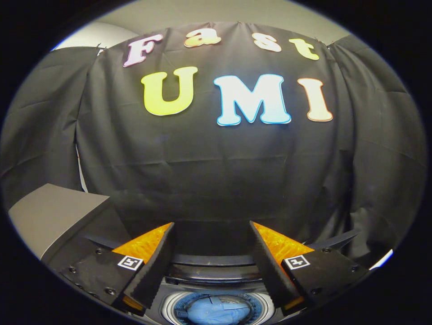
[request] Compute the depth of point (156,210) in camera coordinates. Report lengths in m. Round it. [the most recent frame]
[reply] It's about 0.77 m away.
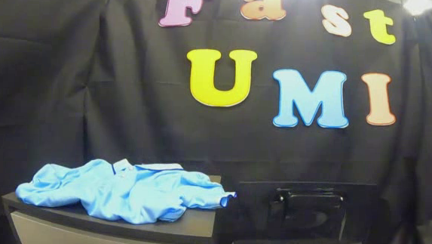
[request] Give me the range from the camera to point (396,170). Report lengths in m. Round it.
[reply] Roughly 0.99 m.
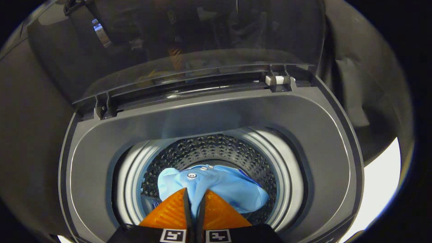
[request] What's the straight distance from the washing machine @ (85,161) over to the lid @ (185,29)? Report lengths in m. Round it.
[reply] About 0.22 m, straight-line.
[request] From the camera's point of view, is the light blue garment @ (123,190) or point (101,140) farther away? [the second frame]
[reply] Point (101,140) is the farther one.
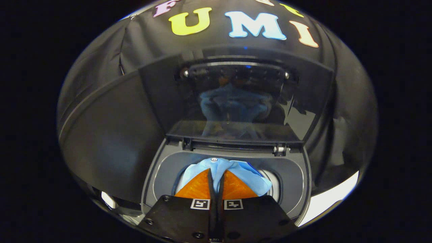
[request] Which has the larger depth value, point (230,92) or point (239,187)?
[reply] Point (230,92), by depth.
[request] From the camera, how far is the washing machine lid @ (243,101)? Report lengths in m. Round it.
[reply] 0.19 m.
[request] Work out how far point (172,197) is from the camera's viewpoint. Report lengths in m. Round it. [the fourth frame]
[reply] It's 0.07 m away.
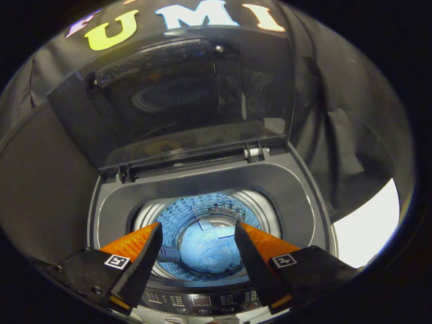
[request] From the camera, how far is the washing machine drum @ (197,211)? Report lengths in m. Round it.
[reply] Roughly 0.25 m from the viewpoint.
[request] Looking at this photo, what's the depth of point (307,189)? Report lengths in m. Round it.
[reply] About 0.17 m.
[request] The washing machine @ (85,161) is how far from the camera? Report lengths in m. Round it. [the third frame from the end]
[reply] About 0.13 m from the camera.
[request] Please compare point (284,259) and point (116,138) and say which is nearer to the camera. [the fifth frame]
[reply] It's point (284,259).
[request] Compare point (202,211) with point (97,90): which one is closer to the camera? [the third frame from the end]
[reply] The closer one is point (202,211).
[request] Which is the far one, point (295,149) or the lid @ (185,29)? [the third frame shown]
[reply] Point (295,149) is further away.
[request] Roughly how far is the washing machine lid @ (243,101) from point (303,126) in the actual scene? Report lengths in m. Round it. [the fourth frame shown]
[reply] I'd say 0.15 m.
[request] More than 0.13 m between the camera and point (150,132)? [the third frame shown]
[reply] yes
